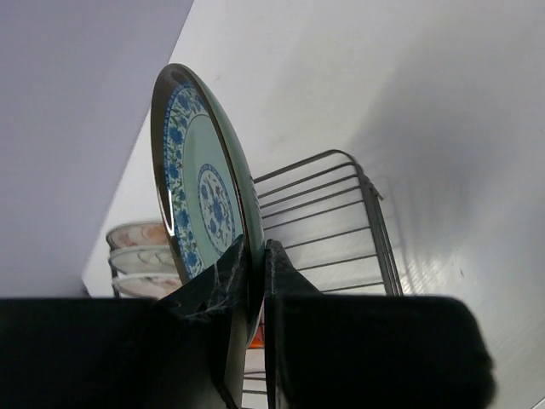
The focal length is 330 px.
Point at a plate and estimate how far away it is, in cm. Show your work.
Pixel: (145, 233)
Edges: (135, 222), (137, 246)
Span in pixels = √((137 - 135)² + (246 - 222)²) = 24 px
Real span ≈ 2.8 cm
Depth = focal length · real span / span in pixels = 330 · 2.8 / 24 = 38.5 cm
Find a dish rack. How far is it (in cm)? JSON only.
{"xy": [318, 202], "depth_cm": 41.4}
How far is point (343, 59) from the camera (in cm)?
40.4
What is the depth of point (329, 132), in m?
0.410
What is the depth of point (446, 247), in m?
0.329
